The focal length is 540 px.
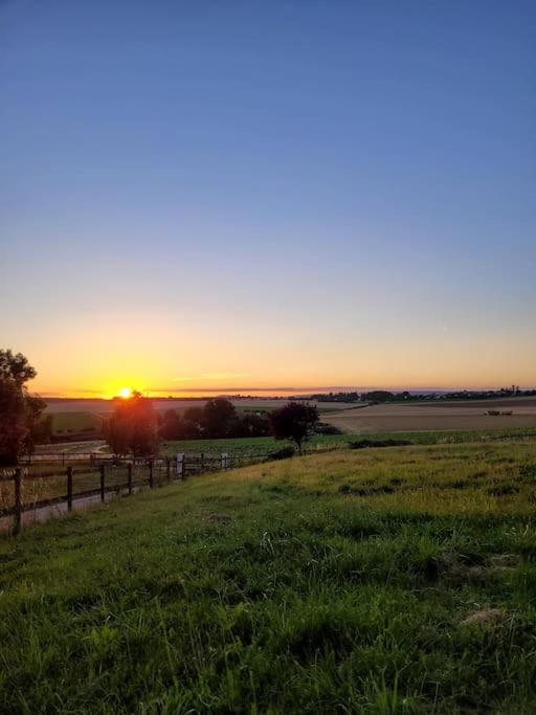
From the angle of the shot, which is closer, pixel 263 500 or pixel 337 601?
pixel 337 601

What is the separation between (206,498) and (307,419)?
29.5 meters

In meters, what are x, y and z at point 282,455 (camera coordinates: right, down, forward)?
(0.98, 6.82, 37.59)

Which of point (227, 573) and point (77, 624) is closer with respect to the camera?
point (77, 624)

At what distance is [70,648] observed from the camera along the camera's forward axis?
4.03 metres

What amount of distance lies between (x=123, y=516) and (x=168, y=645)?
915 centimetres

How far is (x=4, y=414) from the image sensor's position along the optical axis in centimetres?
3528

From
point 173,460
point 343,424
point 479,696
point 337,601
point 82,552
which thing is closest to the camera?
point 479,696

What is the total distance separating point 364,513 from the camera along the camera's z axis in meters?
7.60

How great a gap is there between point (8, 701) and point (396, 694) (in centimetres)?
239

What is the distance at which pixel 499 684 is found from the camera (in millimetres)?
3150

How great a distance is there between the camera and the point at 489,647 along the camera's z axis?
3.52m

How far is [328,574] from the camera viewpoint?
514 cm

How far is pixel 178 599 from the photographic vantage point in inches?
191

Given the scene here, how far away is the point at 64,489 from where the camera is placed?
19703mm

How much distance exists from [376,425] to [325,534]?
66.3 m

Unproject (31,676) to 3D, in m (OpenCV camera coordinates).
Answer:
(-1.59, 2.16, 3.67)

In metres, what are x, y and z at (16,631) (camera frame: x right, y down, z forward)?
(-2.09, 2.28, 4.50)

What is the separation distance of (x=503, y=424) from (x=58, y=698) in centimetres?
6188

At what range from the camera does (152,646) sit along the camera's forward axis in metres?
3.88

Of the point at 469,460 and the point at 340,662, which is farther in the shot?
the point at 469,460

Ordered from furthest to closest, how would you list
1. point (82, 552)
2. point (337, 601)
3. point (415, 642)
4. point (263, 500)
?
point (263, 500)
point (82, 552)
point (337, 601)
point (415, 642)

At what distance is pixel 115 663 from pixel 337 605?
1.63 meters
